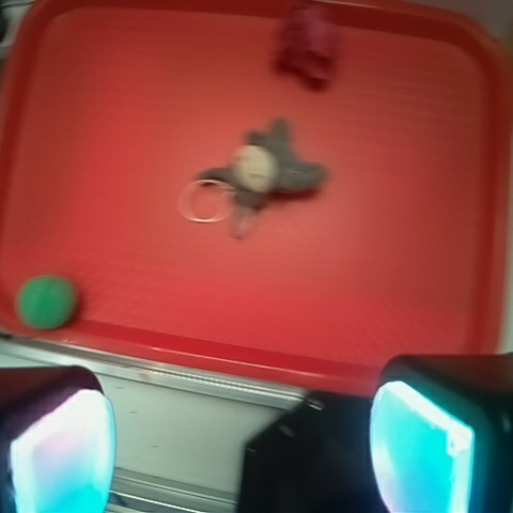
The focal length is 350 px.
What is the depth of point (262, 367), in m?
0.27
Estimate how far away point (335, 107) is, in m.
0.28
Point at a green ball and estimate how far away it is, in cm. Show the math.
Position in the image: (46, 299)
Opposite edges: (17, 301), (76, 301)
Apparent size = 76 - 17 = 59 px
Actual size ≈ 4.2 cm
Depth = focal length × actual size / apparent size = 350 × 4.2 / 59 = 24.9 cm
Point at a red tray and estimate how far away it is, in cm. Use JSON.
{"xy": [129, 96], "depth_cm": 29.4}
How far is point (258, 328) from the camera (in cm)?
27.8
